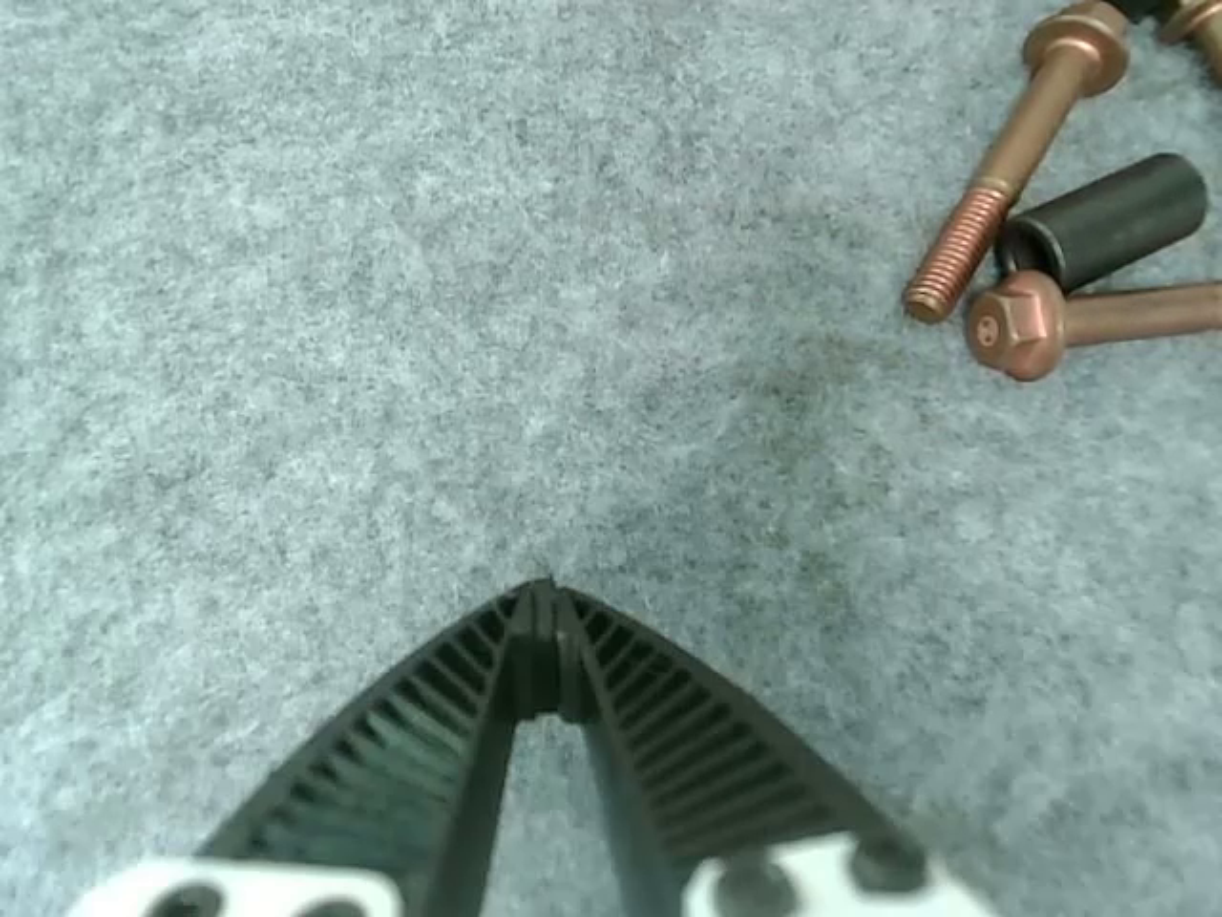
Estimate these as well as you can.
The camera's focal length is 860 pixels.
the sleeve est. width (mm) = 17
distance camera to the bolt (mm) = 174
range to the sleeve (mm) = 162
